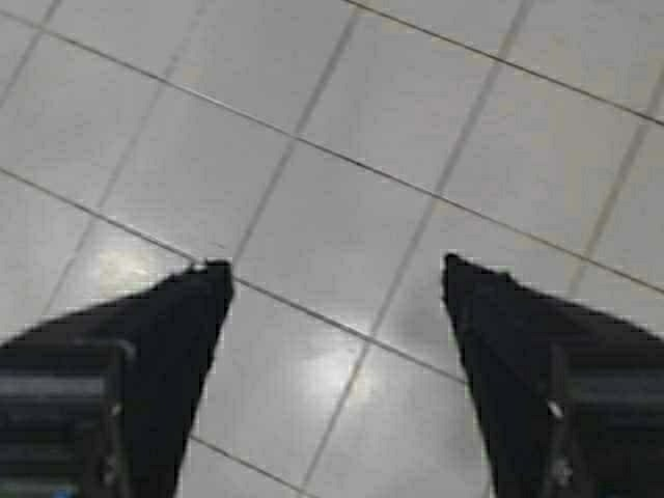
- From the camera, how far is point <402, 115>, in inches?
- Approx. 49.3 inches
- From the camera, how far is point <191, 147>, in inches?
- Approx. 49.3 inches
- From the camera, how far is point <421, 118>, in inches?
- Approx. 49.2 inches
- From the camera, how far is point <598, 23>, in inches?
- Approx. 50.0 inches
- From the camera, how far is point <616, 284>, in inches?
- Approx. 47.2 inches
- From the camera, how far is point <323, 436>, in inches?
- Approx. 46.3 inches
